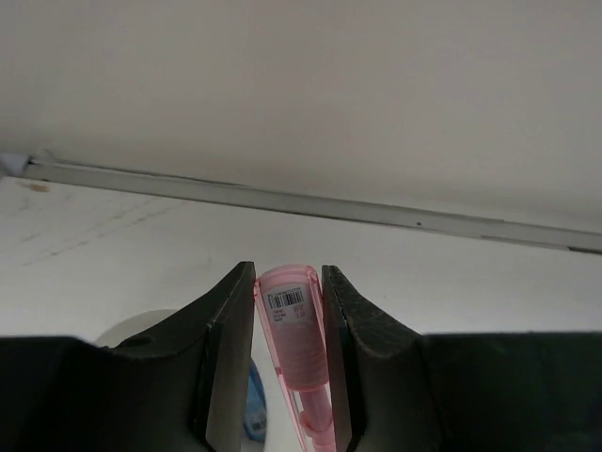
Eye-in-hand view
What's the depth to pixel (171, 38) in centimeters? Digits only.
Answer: 25.6
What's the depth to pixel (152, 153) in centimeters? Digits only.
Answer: 40.4
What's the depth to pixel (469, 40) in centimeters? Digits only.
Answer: 21.7
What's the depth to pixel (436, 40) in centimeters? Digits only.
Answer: 22.1
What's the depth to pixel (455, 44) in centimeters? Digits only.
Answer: 22.2
